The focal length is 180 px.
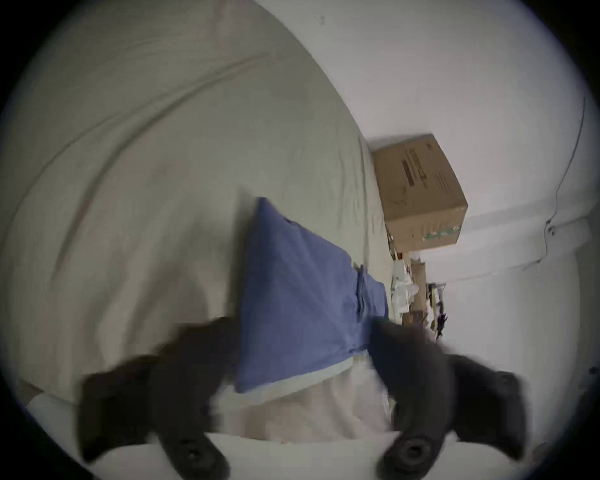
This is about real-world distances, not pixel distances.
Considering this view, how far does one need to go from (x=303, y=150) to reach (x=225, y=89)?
16.9 centimetres

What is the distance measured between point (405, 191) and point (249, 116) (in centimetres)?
99.4

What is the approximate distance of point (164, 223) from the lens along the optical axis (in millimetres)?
107

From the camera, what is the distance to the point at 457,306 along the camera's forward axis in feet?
6.593

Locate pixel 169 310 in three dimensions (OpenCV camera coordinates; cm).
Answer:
(-9.0, 4.8, 9.9)

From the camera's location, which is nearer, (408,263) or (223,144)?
(223,144)

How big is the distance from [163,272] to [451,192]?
114.9cm

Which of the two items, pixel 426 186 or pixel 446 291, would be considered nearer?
pixel 426 186

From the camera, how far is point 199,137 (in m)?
0.137

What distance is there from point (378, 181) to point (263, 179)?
1047 millimetres

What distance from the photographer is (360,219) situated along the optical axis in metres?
0.488

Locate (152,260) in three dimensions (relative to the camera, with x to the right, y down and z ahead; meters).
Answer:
(-0.099, 0.013, 0.096)

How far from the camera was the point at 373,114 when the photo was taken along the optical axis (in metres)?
0.893

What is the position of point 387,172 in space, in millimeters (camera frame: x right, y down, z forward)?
(562, -437, 1033)

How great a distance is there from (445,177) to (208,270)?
1174 millimetres

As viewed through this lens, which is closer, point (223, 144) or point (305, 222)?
point (223, 144)

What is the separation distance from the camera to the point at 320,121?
408mm

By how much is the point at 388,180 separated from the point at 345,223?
0.840 metres

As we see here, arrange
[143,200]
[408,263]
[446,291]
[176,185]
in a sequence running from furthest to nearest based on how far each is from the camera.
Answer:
[446,291], [408,263], [176,185], [143,200]

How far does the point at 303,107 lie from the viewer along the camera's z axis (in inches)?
13.47

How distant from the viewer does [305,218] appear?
26.1 centimetres

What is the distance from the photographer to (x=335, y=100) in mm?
664

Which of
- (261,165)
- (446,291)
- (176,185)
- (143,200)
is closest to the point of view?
(143,200)
